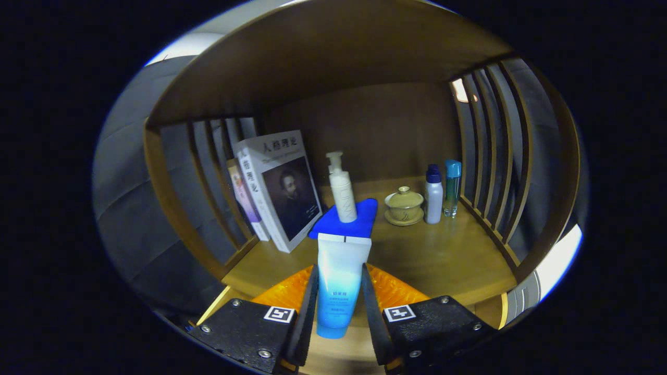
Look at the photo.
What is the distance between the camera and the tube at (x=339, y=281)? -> 0.125 meters
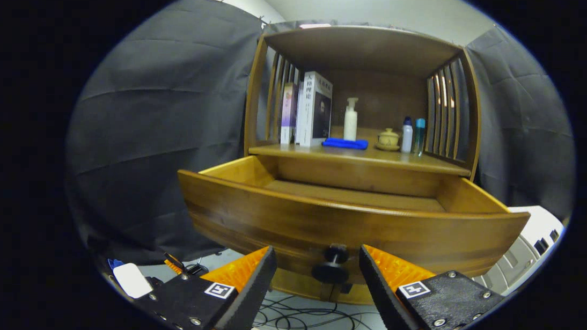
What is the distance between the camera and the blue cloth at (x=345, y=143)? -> 0.519 meters
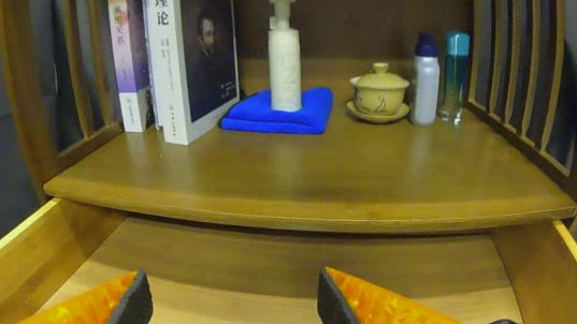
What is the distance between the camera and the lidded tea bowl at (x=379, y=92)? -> 0.438 meters
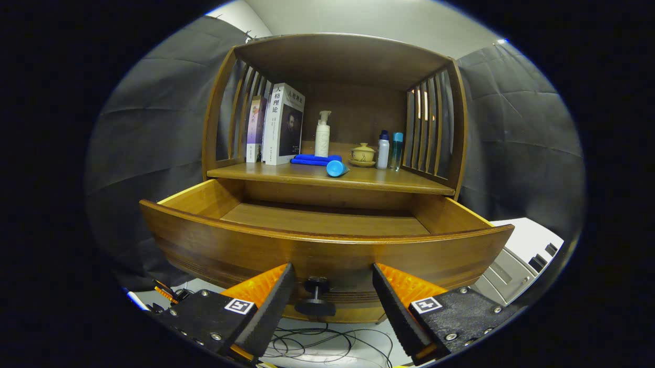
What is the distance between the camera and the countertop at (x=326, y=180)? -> 0.302 meters
